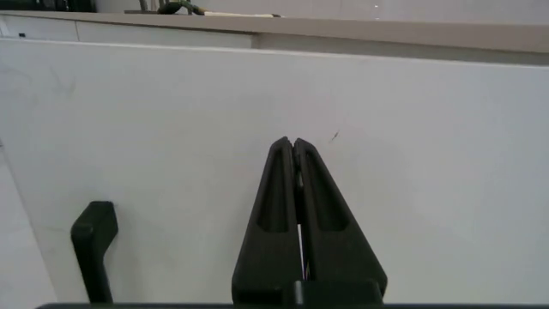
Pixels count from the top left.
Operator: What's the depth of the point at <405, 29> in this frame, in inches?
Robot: Around 8.5 in
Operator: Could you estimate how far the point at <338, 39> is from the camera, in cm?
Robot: Around 26.9 cm
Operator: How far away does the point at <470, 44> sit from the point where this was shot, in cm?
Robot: Around 19.3 cm
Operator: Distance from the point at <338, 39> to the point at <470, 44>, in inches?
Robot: Around 4.4 in
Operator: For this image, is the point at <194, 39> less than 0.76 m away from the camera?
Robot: Yes
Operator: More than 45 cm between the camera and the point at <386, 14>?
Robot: Yes
